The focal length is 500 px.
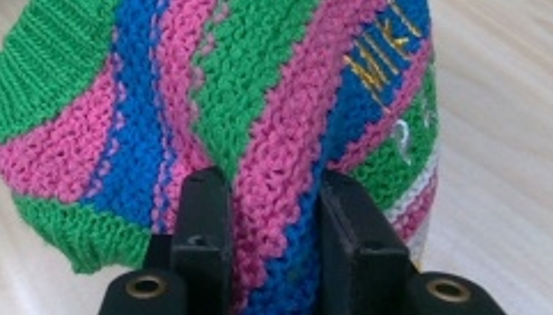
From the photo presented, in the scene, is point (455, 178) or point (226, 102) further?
point (455, 178)

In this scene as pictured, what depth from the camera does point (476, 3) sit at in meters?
0.273

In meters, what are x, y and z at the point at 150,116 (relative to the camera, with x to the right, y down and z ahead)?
(-0.025, -0.008, 0.096)

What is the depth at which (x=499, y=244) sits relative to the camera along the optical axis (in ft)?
0.709

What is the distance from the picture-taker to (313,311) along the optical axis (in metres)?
0.083

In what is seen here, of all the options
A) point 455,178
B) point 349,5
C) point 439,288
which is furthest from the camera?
point 455,178

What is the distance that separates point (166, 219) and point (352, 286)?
0.043 meters

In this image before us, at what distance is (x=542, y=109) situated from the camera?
24.2 centimetres

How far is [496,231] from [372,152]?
0.473ft

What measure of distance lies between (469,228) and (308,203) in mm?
159

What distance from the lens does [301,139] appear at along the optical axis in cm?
8.4

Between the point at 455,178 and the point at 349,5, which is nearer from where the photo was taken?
the point at 349,5

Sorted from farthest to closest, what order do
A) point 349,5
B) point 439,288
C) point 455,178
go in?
point 455,178, point 349,5, point 439,288

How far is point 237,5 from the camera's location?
0.086m

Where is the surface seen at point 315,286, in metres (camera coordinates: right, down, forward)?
(0.006, 0.021, 0.083)

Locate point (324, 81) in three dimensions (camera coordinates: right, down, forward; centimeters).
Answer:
(0.8, -1.3, 8.7)

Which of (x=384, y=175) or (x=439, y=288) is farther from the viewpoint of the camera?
(x=384, y=175)

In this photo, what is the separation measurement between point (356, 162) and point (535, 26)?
0.210 meters

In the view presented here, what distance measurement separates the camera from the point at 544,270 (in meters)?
0.210

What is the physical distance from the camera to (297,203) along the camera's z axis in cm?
8.2

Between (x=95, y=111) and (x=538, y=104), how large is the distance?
0.696 ft

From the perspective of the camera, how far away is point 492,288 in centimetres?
20.9

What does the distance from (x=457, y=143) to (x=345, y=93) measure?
0.162 m
